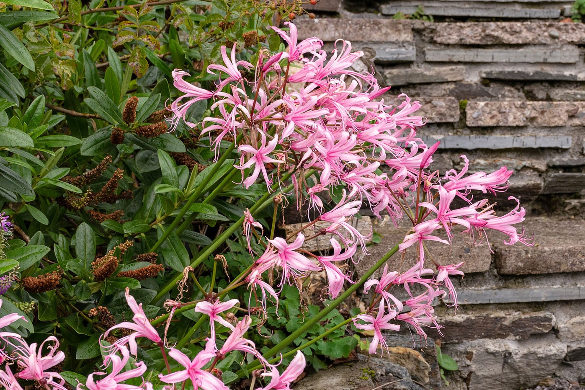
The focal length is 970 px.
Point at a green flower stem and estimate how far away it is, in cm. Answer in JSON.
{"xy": [331, 305], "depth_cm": 120.3}
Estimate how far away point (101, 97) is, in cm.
141.6
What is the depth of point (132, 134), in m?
1.43
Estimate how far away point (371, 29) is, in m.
2.34
